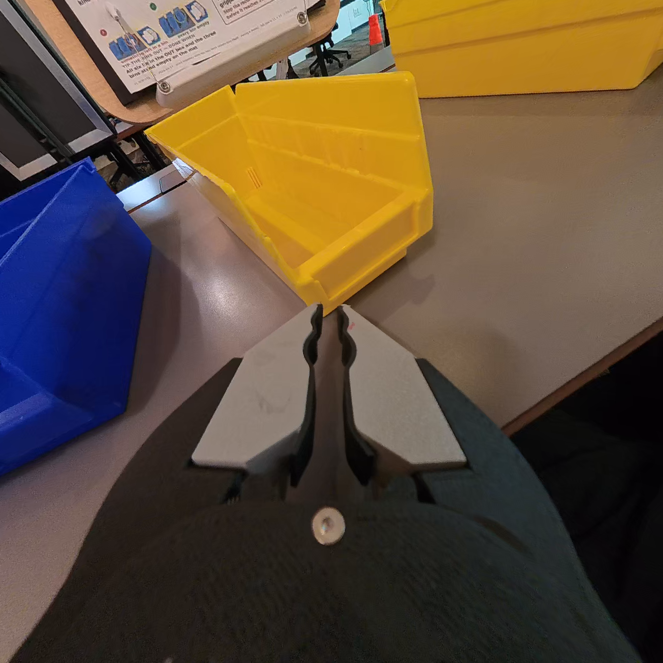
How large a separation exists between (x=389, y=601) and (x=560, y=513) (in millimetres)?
270

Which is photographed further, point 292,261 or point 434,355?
point 292,261

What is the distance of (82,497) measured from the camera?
0.17m

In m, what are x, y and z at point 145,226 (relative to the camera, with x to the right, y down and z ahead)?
(-0.285, -0.162, 0.426)

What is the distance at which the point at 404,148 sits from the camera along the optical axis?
0.506 ft

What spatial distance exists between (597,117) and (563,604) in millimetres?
354

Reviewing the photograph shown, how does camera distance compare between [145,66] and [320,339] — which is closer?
[320,339]

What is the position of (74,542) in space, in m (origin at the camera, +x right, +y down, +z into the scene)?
(-0.142, 0.116, 0.153)

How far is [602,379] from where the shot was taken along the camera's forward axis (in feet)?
1.04

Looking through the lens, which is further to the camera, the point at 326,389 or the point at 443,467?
the point at 326,389

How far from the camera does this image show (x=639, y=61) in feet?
0.75

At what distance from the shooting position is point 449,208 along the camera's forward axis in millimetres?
227

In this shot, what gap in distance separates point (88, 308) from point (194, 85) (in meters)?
0.31

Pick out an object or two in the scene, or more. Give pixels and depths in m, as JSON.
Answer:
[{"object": "empty yellow bin", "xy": [315, 193], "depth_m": 0.265}, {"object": "blue bin", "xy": [68, 287], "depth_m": 0.193}, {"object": "instruction board", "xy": [201, 39], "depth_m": 0.332}, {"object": "large yellow box", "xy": [520, 46], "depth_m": 0.274}, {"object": "grey table", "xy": [520, 233], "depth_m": 0.188}]

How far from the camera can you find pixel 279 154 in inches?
11.15

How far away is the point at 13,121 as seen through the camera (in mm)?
583

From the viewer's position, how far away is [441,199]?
237 mm

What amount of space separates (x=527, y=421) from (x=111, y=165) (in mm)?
5068
